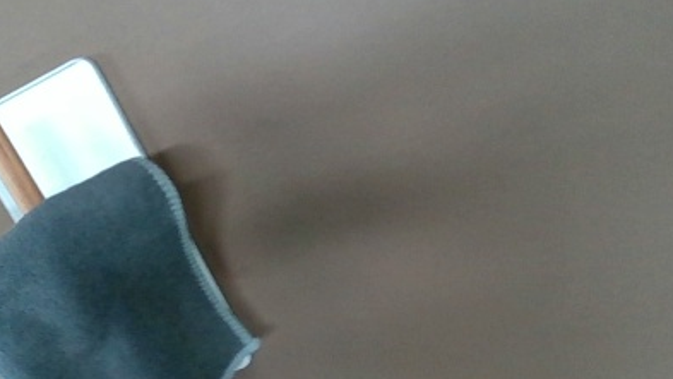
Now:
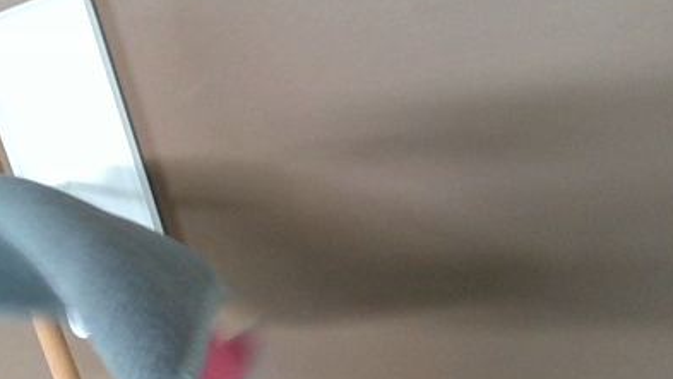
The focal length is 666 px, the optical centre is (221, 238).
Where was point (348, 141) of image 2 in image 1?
[379, 146]
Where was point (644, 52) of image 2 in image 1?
[621, 18]
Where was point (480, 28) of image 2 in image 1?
[482, 24]
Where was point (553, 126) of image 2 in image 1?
[558, 93]
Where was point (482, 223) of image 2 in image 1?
[511, 190]
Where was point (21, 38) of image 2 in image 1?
[25, 120]
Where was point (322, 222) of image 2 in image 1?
[366, 224]
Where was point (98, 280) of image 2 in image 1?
moved
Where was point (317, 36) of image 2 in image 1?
[336, 59]
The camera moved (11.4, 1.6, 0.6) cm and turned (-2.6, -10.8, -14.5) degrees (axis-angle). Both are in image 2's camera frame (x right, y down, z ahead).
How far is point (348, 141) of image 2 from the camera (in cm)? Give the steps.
Match in image 1: (379, 146)
Lens distortion: small
With the camera's turn undone = (379, 146) rotated by (2.6, 10.8, 14.5) degrees = (544, 170)
Shift in x = 544 - 348 = 196 px
Pixels from centre = 544 - 221 = 323 px
Depth = (focal length × move right - pixels from centre × move ahead) / shift = (666 × 11.4 - 323 × 0.6) / 196 = (7592.4 - 193.8) / 196 = 7398.6 / 196 = 37.7 cm
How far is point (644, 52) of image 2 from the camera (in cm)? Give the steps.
Match in image 1: (621, 18)
Lens distortion: small
With the camera's turn undone = (621, 18) rotated by (2.6, 10.8, 14.5) degrees = (881, 90)
Shift in x = 881 - 644 = 237 px
Pixels from centre = 881 - 221 = 660 px
Depth = (focal length × move right - pixels from centre × move ahead) / shift = (666 × 11.4 - 660 × 0.6) / 237 = (7592.4 - 396) / 237 = 7196.4 / 237 = 30.4 cm
